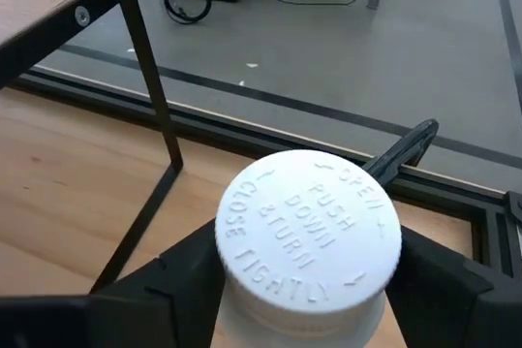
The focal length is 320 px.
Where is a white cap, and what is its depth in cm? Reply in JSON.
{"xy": [308, 232], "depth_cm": 8.4}
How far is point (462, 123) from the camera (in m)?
1.646
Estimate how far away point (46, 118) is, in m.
0.290
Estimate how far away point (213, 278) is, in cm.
8.5
